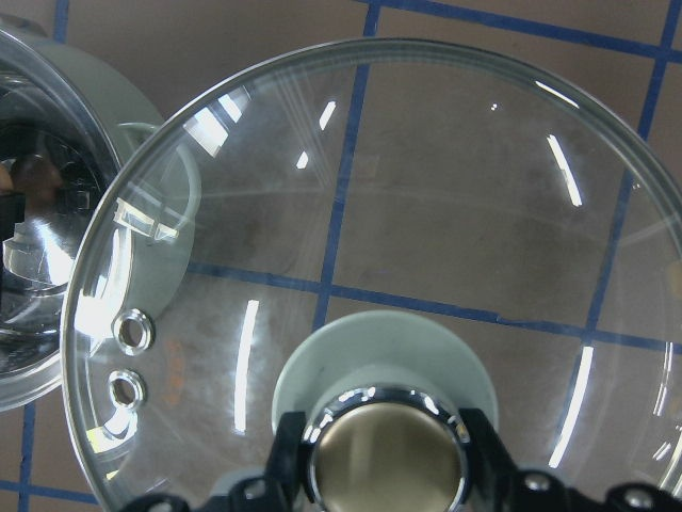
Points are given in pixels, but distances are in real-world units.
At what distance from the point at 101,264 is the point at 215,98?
3.18 inches

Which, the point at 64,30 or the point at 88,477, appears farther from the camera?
the point at 64,30

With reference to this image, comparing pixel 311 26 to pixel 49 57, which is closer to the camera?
pixel 49 57

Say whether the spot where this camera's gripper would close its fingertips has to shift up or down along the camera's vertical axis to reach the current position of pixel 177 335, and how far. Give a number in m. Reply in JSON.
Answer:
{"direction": "up", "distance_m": 0.024}

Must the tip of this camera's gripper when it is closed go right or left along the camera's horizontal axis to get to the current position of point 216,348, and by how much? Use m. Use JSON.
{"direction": "left", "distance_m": 0.070}

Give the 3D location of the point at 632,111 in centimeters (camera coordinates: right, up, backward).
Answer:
(23.0, 11.4, -39.6)

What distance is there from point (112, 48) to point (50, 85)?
0.14 metres

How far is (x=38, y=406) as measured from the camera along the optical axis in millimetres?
443

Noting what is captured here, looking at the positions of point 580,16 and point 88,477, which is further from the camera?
point 580,16

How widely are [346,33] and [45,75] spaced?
218mm

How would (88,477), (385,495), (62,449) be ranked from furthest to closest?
(62,449) > (88,477) > (385,495)

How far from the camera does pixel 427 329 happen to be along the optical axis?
15.4 centimetres

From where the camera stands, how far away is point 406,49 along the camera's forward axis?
0.18 metres

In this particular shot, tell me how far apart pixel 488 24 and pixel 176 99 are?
0.26 m

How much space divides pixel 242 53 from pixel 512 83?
26.8 cm

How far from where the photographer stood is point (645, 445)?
223 mm

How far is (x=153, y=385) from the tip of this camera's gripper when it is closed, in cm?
10.5

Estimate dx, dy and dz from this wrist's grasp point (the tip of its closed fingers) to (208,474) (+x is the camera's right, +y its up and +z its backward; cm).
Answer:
(-7.0, -3.3, -4.8)

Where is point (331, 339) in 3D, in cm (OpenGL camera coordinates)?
(-0.5, -2.7, -15.4)

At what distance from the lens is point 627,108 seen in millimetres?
396

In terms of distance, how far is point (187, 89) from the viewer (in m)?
0.39

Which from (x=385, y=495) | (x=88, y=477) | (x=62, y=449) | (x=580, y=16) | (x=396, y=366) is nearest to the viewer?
(x=385, y=495)

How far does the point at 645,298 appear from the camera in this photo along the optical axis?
0.749 ft

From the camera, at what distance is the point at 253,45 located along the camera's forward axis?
0.39 metres

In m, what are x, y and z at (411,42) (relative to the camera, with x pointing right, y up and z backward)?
(0.024, 0.078, -0.183)

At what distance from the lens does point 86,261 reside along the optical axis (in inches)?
7.72

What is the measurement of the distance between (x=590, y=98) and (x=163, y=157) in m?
0.16
